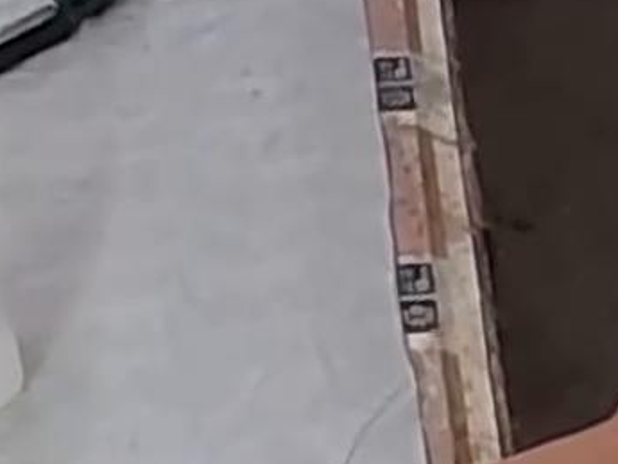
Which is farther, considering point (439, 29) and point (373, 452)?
point (439, 29)

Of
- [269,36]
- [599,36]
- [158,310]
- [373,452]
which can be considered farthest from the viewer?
[599,36]

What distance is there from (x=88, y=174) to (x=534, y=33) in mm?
1051

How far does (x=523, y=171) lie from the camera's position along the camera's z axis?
1.35 metres

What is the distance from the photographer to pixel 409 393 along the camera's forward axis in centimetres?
40.9

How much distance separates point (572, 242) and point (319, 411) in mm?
929

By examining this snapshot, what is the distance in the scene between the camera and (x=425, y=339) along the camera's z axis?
423 millimetres

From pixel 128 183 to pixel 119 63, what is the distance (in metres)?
0.06

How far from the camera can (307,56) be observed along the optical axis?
502 millimetres

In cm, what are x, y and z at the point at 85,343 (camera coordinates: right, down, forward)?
(-7.3, 3.6, 43.3)

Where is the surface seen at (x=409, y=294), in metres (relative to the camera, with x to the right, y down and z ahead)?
(0.033, 0.020, 0.434)

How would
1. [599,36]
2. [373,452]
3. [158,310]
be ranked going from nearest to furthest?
1. [373,452]
2. [158,310]
3. [599,36]

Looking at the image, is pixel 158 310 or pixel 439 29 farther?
pixel 439 29

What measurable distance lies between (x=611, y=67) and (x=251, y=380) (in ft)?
3.63

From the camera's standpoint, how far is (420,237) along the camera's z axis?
0.45 meters

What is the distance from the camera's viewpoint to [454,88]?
497 millimetres

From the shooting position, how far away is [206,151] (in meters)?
0.47

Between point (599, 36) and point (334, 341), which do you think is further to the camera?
point (599, 36)

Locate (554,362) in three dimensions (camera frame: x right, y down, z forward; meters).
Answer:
(0.219, 0.117, 1.193)

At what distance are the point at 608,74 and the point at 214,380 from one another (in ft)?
3.60

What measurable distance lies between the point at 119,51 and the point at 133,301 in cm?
11.2

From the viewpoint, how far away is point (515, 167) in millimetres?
1342

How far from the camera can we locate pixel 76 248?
1.499 ft
